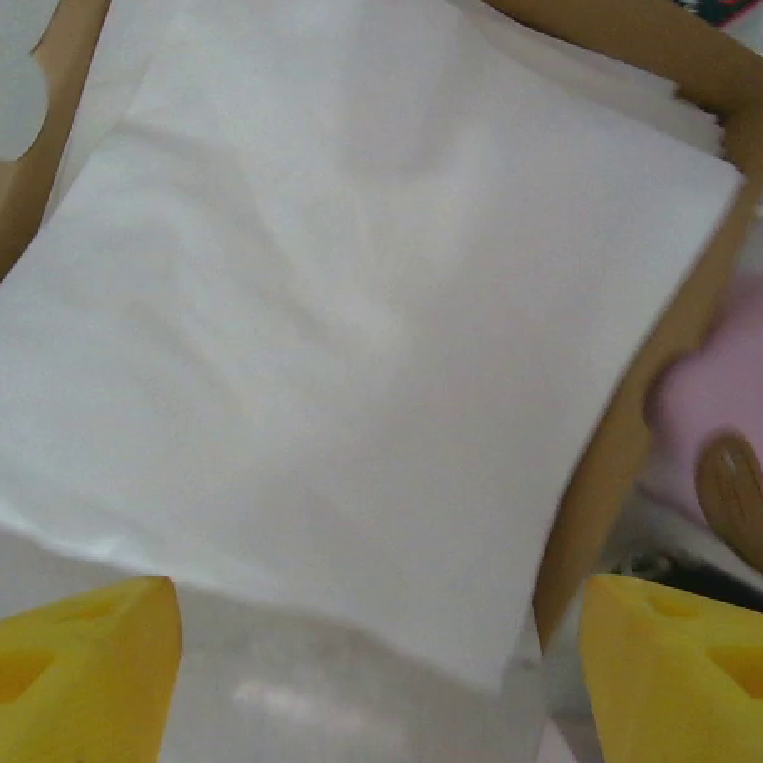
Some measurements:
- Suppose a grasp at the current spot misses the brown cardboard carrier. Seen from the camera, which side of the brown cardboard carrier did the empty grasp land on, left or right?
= left
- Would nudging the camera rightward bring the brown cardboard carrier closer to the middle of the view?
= yes
